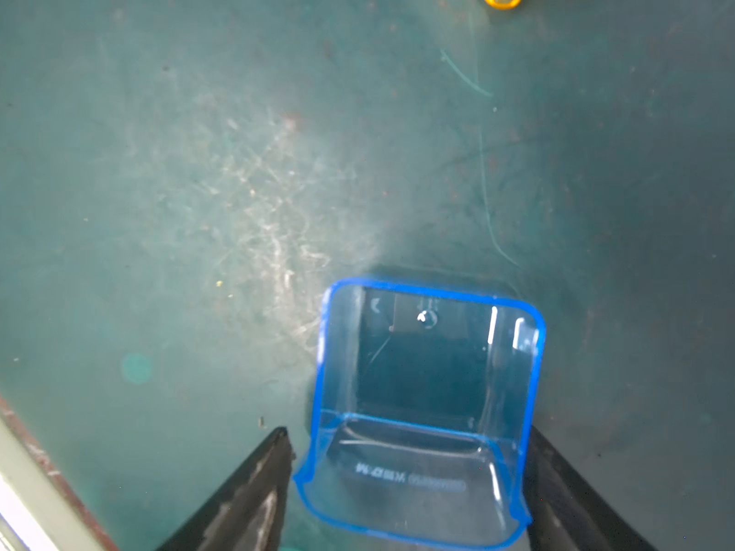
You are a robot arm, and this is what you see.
Between the surface at (x=604, y=221) and the mat @ (x=187, y=191), what's closest to the camera?
A: the mat @ (x=187, y=191) B: the surface at (x=604, y=221)
Answer: B
Which object has the greater depth, the surface at (x=246, y=355) or the surface at (x=609, y=177)?
A: the surface at (x=609, y=177) B: the surface at (x=246, y=355)
Answer: B
What's the depth to the blue tray @ (x=424, y=381)?
A: 100 mm B: 49 mm
Answer: A
What's the depth to the surface at (x=488, y=42)?
A: 56 mm B: 82 mm
Answer: B
At what distance from the camera does the surface at (x=252, y=74) appear?
A: 56 mm B: 95 mm
Answer: B
